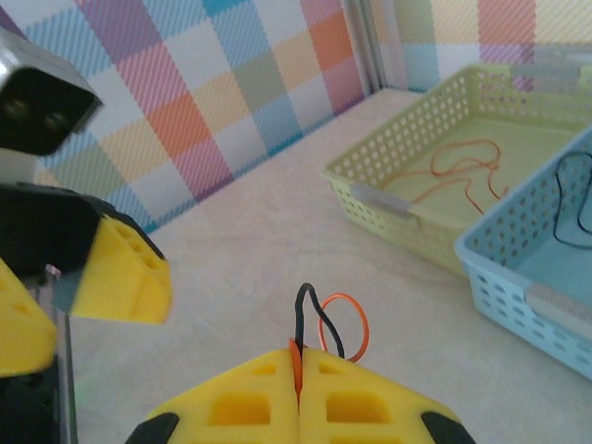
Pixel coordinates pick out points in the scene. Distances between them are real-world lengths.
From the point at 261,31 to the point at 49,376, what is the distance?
625mm

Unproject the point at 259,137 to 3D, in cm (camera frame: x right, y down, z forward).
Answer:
(-7.3, -16.8, 77.0)

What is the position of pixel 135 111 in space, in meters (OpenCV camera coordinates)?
(-0.266, -0.184, 0.636)

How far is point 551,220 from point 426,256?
116 mm

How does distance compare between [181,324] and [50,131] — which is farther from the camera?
[181,324]

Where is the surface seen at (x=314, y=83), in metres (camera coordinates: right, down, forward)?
(0.037, -0.282, 0.787)

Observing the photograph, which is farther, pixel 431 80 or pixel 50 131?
pixel 431 80

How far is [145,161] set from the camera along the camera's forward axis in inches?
26.51

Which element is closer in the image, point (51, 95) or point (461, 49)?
point (51, 95)

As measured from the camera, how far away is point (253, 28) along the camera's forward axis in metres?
0.685

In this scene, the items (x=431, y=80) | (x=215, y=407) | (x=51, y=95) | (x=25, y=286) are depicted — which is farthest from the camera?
(x=431, y=80)

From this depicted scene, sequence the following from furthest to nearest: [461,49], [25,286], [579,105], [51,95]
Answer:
[461,49], [579,105], [25,286], [51,95]

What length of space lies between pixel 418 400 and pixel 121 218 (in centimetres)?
19.7

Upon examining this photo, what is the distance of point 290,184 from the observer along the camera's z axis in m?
0.624

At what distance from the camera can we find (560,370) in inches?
11.06

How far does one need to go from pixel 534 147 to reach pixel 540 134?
32 millimetres

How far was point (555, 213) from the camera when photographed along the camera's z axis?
35.8cm

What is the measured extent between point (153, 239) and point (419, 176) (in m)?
0.432

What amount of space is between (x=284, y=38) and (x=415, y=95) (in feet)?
0.874

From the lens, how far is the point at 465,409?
283mm

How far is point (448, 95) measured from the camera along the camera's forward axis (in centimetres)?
53.2

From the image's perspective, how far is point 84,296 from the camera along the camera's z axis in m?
0.205

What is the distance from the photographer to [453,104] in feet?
1.778
